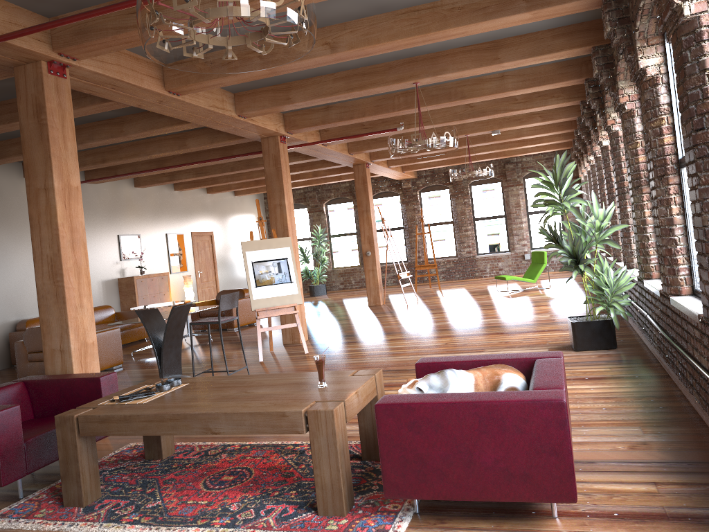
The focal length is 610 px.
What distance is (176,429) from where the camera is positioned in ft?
10.9

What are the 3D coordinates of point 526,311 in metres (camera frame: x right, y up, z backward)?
(2.75, -1.18, -9.82)

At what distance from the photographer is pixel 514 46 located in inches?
259

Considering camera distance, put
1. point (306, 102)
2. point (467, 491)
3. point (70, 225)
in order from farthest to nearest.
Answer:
point (306, 102) → point (70, 225) → point (467, 491)

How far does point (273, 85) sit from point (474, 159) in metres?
8.90

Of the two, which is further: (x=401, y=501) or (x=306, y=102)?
(x=306, y=102)

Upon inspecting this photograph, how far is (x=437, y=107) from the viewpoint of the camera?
8.47 metres

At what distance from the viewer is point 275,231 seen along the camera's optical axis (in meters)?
8.46

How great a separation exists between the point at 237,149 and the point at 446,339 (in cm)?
526

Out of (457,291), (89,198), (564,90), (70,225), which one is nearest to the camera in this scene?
(70,225)

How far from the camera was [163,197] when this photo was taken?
1432cm

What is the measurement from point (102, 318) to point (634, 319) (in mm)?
9078

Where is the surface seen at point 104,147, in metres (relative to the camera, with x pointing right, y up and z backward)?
(-4.07, 1.46, -10.01)

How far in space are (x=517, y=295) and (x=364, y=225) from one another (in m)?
3.50

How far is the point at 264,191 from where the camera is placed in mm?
17222

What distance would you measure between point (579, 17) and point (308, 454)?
16.3 ft

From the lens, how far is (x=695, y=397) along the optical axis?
422cm

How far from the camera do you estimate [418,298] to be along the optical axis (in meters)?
13.8

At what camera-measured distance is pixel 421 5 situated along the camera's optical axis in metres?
5.40

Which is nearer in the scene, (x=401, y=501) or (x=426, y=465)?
(x=426, y=465)

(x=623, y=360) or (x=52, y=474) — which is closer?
(x=52, y=474)

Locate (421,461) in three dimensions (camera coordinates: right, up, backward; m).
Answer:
(0.31, -1.03, -2.81)

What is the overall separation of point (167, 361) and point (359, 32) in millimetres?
4114
